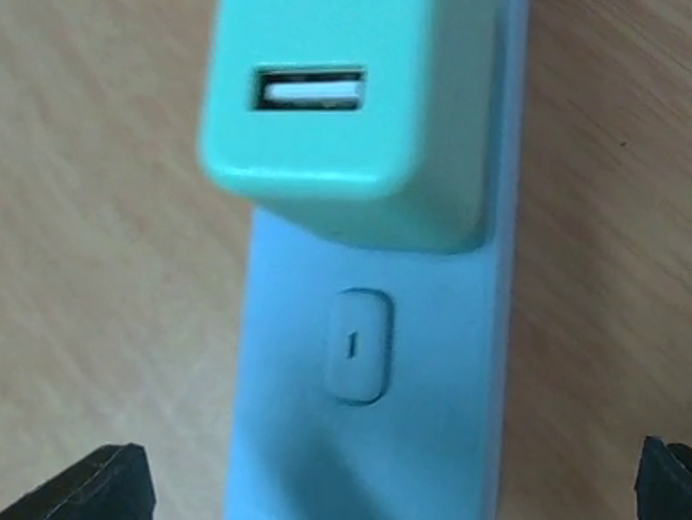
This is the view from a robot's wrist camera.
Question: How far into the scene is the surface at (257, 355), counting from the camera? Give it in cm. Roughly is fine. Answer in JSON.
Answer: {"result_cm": 12}

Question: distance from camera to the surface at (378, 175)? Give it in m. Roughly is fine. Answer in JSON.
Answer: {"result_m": 0.07}

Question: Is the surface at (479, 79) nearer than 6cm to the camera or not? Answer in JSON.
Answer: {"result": false}

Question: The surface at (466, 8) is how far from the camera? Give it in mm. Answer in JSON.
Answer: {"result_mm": 81}

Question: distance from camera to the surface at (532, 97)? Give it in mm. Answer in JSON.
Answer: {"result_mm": 136}

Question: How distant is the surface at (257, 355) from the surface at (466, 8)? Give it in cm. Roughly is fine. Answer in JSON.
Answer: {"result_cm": 7}

